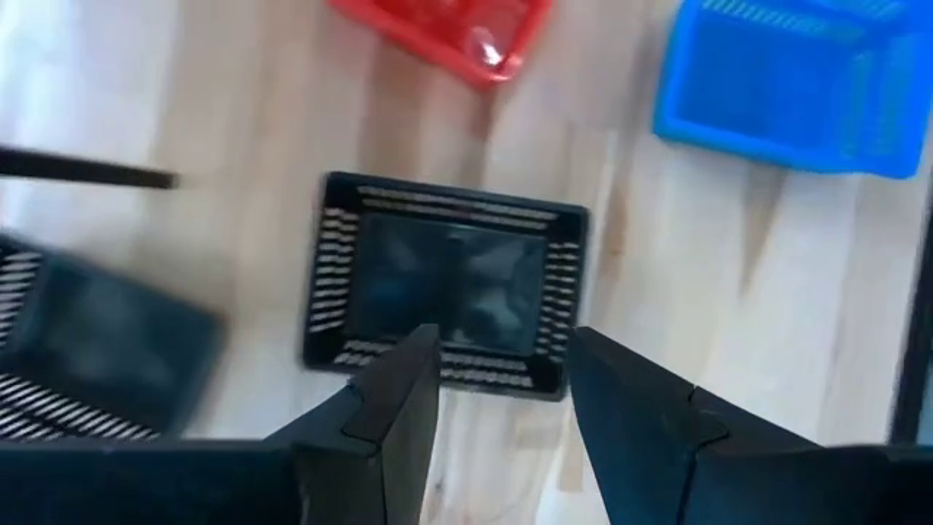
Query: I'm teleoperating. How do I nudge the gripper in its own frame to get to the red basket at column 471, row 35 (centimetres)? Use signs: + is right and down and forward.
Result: (-1.0, -9.5, +26.4)
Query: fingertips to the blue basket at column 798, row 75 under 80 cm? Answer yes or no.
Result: Yes
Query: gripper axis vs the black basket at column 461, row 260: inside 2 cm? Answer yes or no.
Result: No
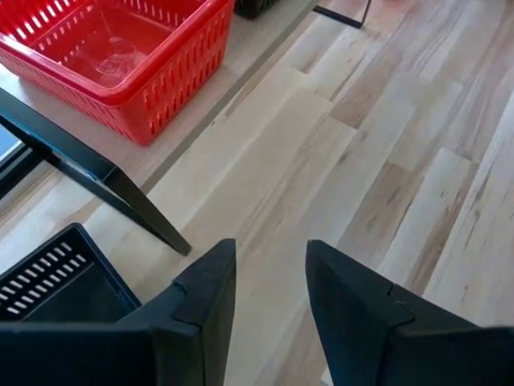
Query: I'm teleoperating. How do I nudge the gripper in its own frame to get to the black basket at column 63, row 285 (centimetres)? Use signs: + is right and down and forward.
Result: (-18.2, +13.4, +17.9)
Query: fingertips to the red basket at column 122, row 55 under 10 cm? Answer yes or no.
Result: No
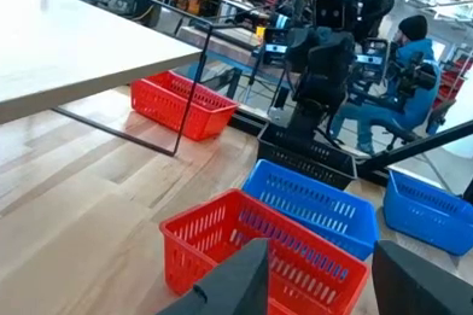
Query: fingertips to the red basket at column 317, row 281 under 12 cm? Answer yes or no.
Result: No
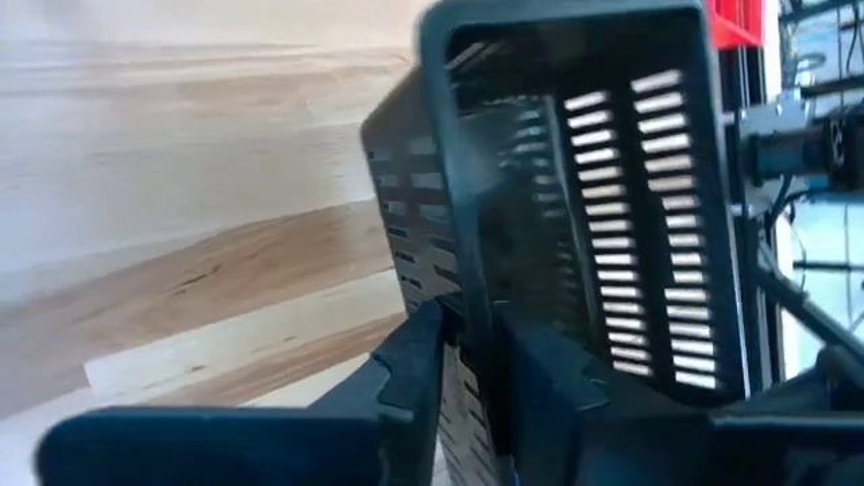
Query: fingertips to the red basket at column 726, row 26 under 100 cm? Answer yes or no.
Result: Yes
